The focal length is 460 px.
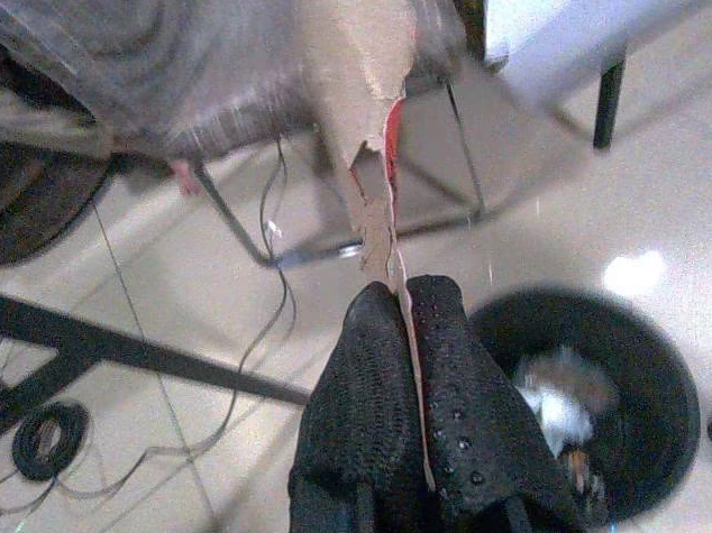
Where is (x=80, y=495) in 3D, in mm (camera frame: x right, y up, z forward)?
(-535, -445, 892)

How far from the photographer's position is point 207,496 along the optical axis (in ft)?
2.655

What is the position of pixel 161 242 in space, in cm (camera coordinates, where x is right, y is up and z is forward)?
(-46.0, 5.5, 108.6)

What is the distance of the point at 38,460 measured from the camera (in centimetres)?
93.2

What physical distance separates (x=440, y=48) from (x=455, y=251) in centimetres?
40.1

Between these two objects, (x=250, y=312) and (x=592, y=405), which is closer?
(x=592, y=405)

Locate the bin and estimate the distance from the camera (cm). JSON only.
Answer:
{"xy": [659, 369], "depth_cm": 45.9}

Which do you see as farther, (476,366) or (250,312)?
(250,312)

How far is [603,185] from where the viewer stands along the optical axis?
2.590 ft

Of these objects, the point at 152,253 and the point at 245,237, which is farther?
the point at 152,253

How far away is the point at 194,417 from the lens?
876 millimetres

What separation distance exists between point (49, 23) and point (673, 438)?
76.9 centimetres

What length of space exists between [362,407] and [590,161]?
883mm

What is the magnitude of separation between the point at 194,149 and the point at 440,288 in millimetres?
593

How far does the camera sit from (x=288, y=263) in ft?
3.056

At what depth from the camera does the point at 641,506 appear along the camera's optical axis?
409mm

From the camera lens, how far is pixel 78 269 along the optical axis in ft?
3.773

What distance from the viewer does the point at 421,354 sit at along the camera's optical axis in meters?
0.070
